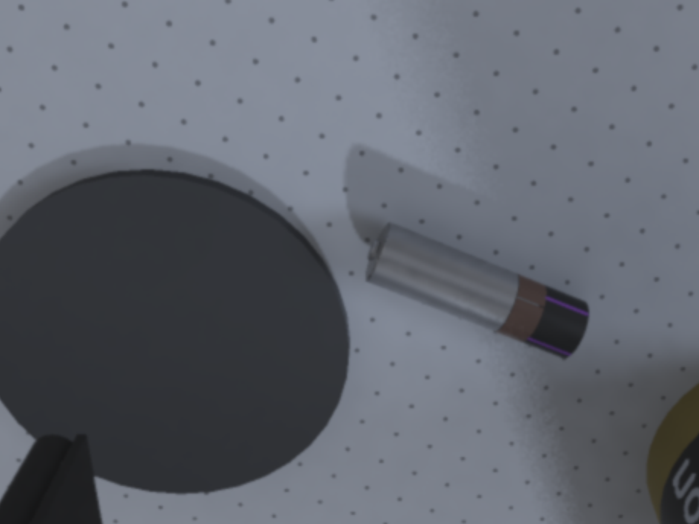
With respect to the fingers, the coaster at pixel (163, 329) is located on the left.
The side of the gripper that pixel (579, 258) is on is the right.
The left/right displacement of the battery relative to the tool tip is 0.7 centimeters to the right.
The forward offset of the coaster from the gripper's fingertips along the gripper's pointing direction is 8.6 centimeters.
